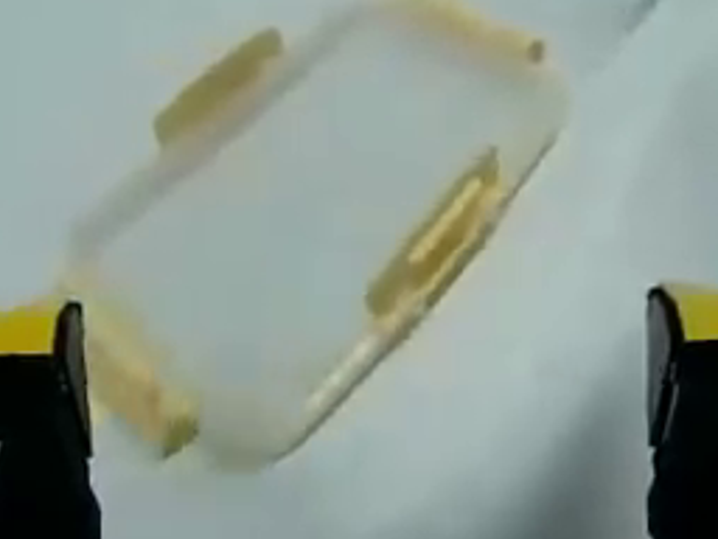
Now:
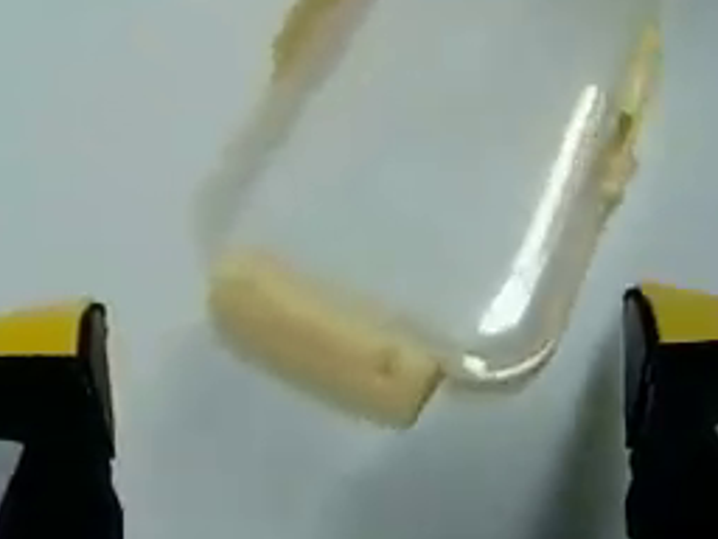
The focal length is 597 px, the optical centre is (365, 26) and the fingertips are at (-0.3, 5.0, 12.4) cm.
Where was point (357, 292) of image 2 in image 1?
[157, 335]
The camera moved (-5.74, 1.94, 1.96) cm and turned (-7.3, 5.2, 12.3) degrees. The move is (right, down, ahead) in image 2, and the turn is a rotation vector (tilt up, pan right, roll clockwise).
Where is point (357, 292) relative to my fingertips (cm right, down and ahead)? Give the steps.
In image 1: (157, 335)
Lens distortion: too large to triangulate
Depth ≈ 15.0 cm
Right of the camera ≈ -0.2 cm
Down from the camera ≈ 7.2 cm
From the fingertips = (right, down, depth) − fingertips = (-0.2, 7.2, 15.0) − (-0.3, 5.0, 12.4) = (0.1, 2.2, 2.6) cm
Is that point where the fingertips would close? no
